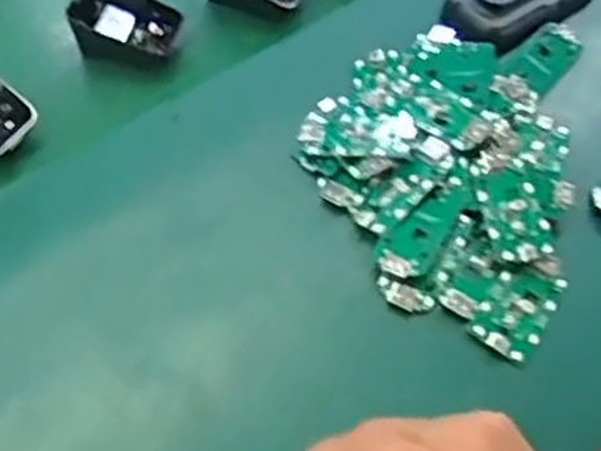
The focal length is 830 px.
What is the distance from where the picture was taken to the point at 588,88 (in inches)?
22.87

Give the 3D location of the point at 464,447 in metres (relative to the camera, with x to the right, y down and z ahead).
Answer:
(0.065, 0.088, 0.347)

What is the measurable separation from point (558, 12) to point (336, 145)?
7.30 inches

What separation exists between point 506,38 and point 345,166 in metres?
0.147

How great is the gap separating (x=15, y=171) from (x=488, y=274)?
0.916ft

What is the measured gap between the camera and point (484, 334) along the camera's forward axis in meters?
0.434

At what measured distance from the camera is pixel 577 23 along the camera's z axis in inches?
21.72

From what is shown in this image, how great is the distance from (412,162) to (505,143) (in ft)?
0.179

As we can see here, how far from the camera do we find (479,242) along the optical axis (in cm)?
45.8

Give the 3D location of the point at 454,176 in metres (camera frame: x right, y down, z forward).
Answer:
(0.083, -0.027, 0.464)

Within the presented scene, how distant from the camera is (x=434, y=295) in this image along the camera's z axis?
1.452 feet

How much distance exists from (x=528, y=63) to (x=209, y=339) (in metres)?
0.262

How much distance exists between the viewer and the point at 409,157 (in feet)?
1.536

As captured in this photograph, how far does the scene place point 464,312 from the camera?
440 mm

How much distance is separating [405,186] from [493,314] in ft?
0.268

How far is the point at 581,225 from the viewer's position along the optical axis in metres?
0.474

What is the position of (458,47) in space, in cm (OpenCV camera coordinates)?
(9.6, -11.0, 51.5)

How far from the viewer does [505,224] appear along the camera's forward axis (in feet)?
1.499
